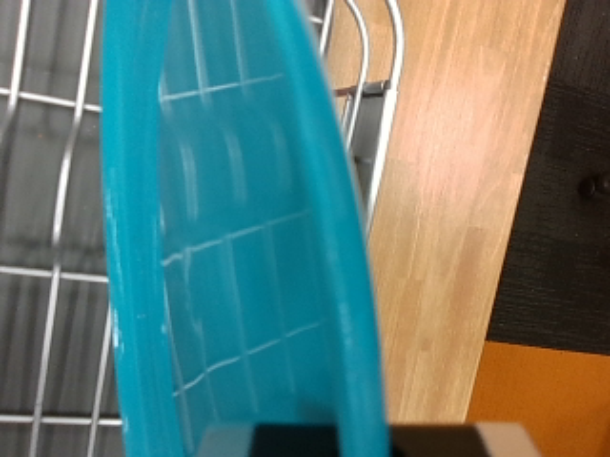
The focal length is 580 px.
**The point at (586, 267) from the point at (8, 229), distance (centimeters)? Use a full sentence.**
The estimated distance from the point at (8, 229) to the point at (586, 267) is 135.9 centimeters.

**The point at (4, 98) from the point at (33, 44), distance (centimeters)? Use a full sentence.**
The estimated distance from the point at (33, 44) to the point at (4, 98) is 3.2 centimeters.

**The point at (479, 248) from the point at (502, 29), distance (centimeters)? Use a full sentence.**
The estimated distance from the point at (502, 29) to the point at (479, 248) is 16.0 centimeters.

**camera to the point at (502, 29) distance pls
I need it in centimeters. Use a full sentence.**
From the viewpoint of this photo, the point at (502, 29) is 42.2 centimeters away.

